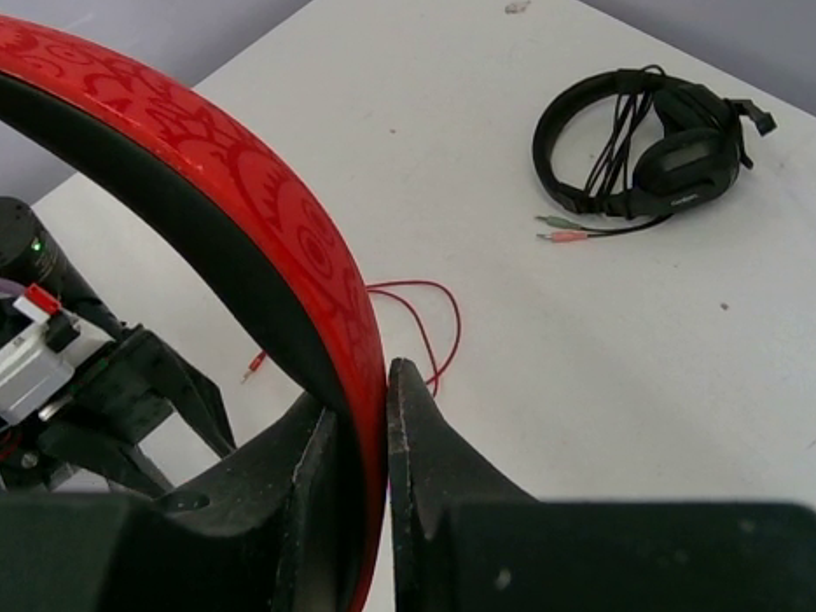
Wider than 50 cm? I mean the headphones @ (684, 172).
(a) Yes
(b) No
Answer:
b
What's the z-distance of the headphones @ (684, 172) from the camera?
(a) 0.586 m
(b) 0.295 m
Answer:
a
